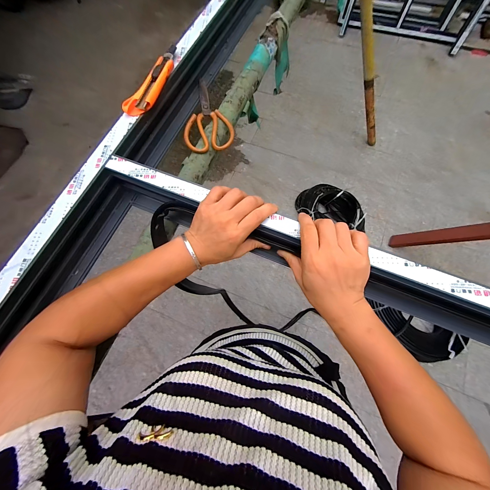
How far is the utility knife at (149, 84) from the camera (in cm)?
40.5
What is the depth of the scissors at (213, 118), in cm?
47.7
